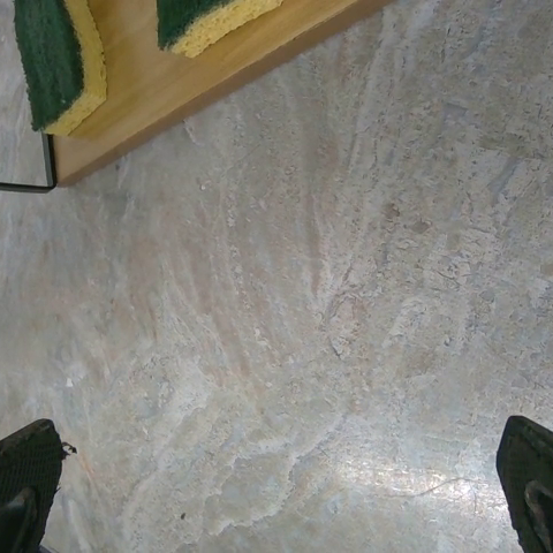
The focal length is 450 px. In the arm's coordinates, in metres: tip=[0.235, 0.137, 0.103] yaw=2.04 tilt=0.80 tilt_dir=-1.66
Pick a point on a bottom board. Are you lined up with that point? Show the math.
Bottom board: at (197, 86)
Where the gripper would land if it went straight down: (450, 358)
Gap right in the image: about -0.126 m
Gap up in the image: about 0.123 m
Image right, in the arm's axes = (cos(yaw), sin(yaw)) = (cos(2.04), sin(2.04)) = (-0.452, 0.892)
Image up, in the arm's axes = (-sin(yaw), cos(yaw)) = (-0.892, -0.452)
Move = gap right * image right + gap up * image up = -0.126 * (-0.452, 0.892) + 0.123 * (-0.892, -0.452) = (-0.053, -0.168) m
Target = tip + move = (0.235, 0.137) + (-0.053, -0.168) = (0.182, -0.031) m
Length of the move = sqrt((-0.053)^2 + (-0.168)^2) = 0.176 m
Lined up (within 0.02 m)? 0.176 >= 0.02, so no
